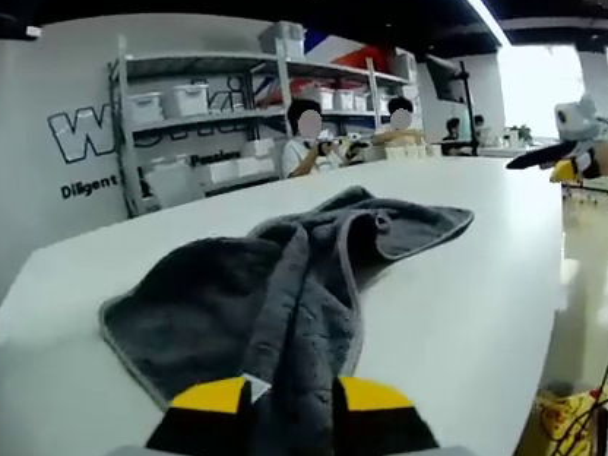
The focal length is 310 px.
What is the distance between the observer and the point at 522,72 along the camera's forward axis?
13.171 ft

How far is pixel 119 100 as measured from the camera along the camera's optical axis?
2031 millimetres

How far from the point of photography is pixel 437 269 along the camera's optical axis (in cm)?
35.5

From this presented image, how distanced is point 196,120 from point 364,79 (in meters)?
2.738

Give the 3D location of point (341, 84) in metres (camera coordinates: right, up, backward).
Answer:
(0.511, 2.003, -3.940)

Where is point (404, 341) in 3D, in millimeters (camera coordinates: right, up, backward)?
(84, -94, -237)

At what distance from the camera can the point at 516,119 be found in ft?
14.279

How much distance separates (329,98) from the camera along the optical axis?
347.7 cm

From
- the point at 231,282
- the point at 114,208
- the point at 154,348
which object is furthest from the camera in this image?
the point at 114,208

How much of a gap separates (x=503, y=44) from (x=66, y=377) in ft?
20.991

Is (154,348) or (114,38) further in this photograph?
(114,38)

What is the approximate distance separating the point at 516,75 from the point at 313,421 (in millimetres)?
6261

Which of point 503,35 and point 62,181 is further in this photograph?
point 503,35

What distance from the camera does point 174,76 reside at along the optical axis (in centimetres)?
254.0

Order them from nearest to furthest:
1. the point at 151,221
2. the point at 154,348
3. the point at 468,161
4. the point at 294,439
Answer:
the point at 294,439
the point at 154,348
the point at 151,221
the point at 468,161

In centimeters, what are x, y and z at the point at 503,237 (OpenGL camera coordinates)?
(31.8, -1.2, -41.8)

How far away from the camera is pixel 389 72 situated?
15.554ft

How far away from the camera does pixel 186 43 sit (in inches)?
99.29

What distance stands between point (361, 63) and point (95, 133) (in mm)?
3888

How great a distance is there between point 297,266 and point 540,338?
0.246m

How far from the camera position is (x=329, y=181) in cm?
124.1

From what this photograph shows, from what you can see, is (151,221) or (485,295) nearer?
(485,295)

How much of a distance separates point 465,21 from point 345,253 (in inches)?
223.04
